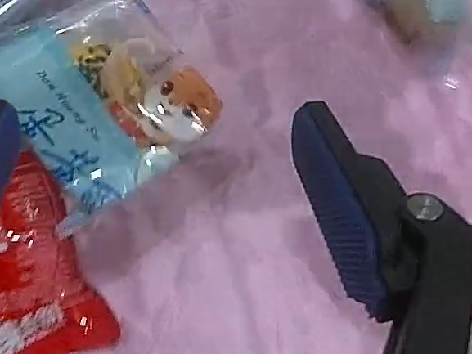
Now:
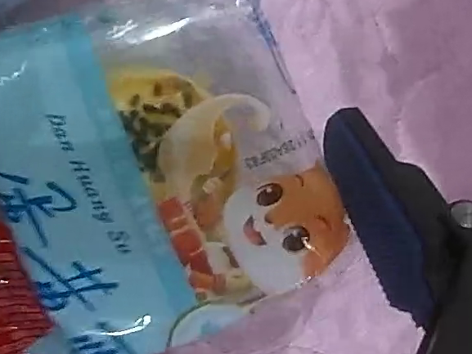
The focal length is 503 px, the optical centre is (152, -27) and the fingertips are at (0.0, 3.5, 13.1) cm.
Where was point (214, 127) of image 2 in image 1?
[126, 58]
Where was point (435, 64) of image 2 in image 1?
[290, 34]
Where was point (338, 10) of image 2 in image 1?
[209, 7]
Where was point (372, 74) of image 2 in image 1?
[239, 43]
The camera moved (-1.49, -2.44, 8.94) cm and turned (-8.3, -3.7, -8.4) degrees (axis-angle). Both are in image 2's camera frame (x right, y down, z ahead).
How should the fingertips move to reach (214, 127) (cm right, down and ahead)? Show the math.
In image 1: (126, 58)
Lens distortion: small
Corrected for the turn = (126, 58) rotated by (8.3, 3.7, 8.4) degrees = (152, -18)
Parallax in y = -18 - 127 = -145 px
Pixels from centre = -18 - (-27) = 9 px
Depth = (focal length × move down - pixels from centre × move ahead) / parallax = (503 × (-2.44) - 9 × 8.94) / (-145) = (-1227.32 - 80.46) / (-145) = -1307.78 / (-145) = 9.0 cm
Right of the camera ≈ 1.2 cm
Down from the camera ≈ 2.9 cm
Offset = (right, down, depth) - fingertips = (1.2, 2.9, 9.0) - (0.0, 3.5, 13.1) = (1.2, -0.6, -4.1) cm
Between the fingers? maybe
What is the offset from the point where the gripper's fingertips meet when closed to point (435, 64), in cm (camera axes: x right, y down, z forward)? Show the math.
In image 1: (290, 34)
Lens distortion: too large to triangulate
Depth ≈ 14.6 cm
Right of the camera ≈ 9.4 cm
Down from the camera ≈ 3.0 cm
Offset = (right, down, depth) - fingertips = (9.4, 3.0, 14.6) - (0.0, 3.5, 13.1) = (9.4, -0.5, 1.5) cm
Between the fingers? no
